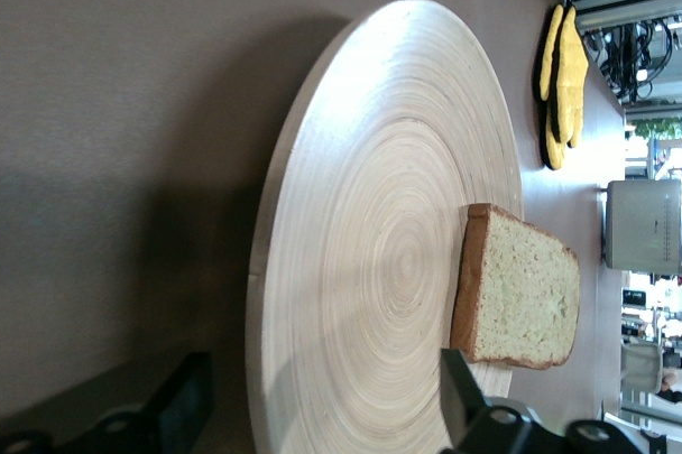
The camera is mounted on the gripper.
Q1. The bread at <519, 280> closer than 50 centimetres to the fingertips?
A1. yes

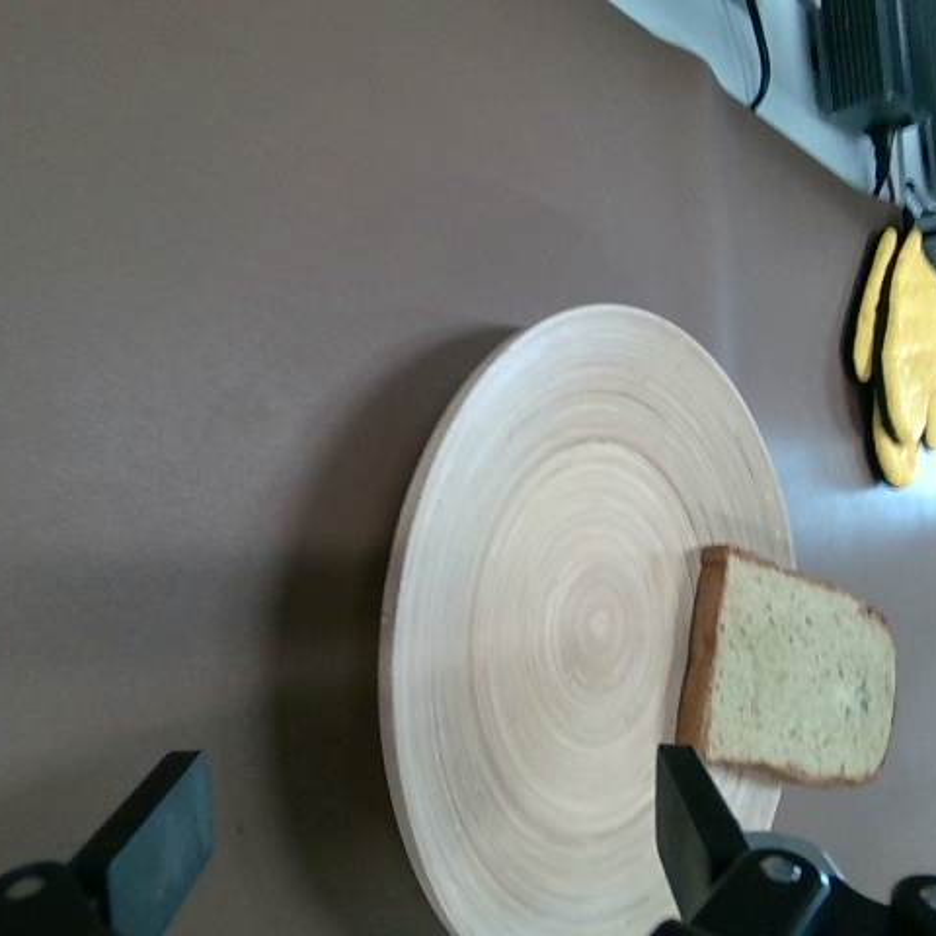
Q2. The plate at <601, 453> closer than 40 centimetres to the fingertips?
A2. yes

